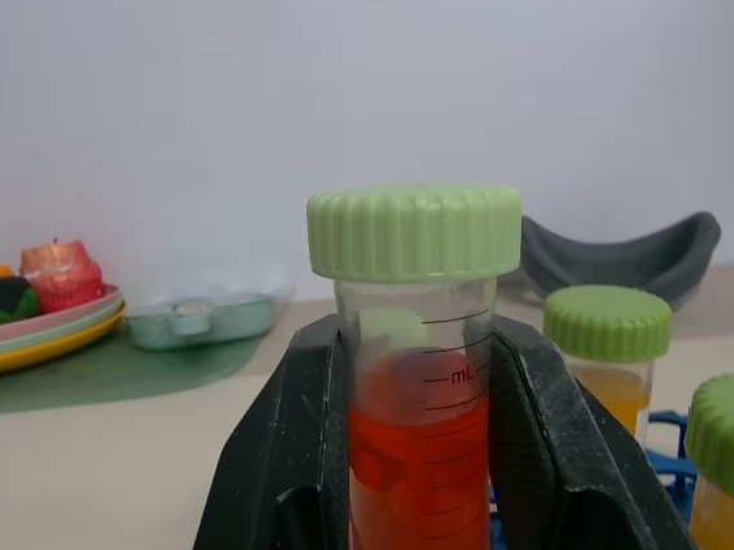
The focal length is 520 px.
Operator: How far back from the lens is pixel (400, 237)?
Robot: 6.9 cm.
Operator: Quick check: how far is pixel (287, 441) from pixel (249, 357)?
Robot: 38.6 cm.
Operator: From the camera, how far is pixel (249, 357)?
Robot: 43.4 cm.
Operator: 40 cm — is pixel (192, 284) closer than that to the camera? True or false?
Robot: False.
